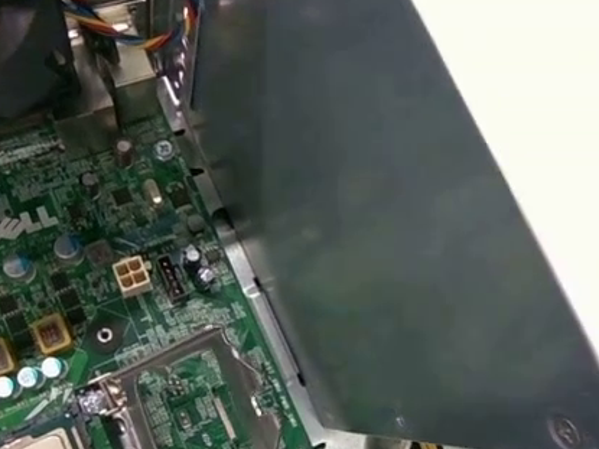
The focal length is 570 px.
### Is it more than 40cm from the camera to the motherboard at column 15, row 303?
No.

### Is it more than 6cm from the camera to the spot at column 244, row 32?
Yes.

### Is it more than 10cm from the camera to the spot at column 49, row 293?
Yes.

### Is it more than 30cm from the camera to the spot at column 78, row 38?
No.

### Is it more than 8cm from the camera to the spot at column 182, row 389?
Yes.

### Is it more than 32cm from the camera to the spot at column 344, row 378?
No.

